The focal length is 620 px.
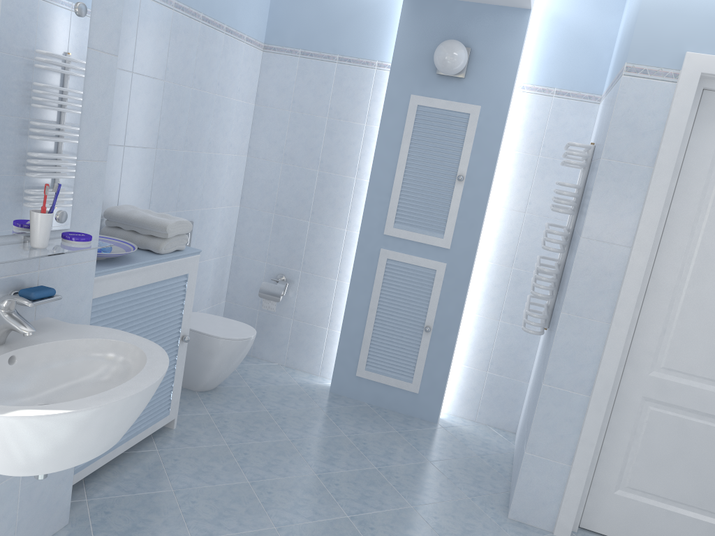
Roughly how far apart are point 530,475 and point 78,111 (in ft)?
7.70

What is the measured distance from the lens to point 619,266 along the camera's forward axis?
258 cm

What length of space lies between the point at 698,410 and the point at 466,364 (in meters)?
1.42

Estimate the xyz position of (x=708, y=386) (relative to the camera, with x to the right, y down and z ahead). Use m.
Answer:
(1.50, 0.51, 2.66)

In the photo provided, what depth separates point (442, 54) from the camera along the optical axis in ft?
10.6

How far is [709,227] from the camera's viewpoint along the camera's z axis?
2.57 metres

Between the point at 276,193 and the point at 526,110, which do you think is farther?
the point at 276,193

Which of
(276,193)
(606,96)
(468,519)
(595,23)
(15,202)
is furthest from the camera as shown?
(276,193)

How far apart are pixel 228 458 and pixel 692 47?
264cm

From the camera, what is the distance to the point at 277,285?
13.1ft

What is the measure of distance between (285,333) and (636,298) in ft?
7.59

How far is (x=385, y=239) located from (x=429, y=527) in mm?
1638

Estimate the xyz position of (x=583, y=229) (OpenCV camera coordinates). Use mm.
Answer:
(948, -163, 2599)

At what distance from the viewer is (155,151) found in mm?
3101

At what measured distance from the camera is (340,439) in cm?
331

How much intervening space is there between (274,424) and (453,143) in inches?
72.5

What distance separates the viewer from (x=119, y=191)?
2908mm

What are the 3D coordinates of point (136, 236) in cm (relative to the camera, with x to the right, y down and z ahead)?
(-96, -13, 269)

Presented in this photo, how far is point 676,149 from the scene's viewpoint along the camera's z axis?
2447 mm

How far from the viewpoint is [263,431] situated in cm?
324

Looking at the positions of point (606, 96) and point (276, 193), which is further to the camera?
point (276, 193)

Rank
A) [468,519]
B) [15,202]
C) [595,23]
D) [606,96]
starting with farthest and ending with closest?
1. [595,23]
2. [606,96]
3. [468,519]
4. [15,202]

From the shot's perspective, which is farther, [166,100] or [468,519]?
[166,100]
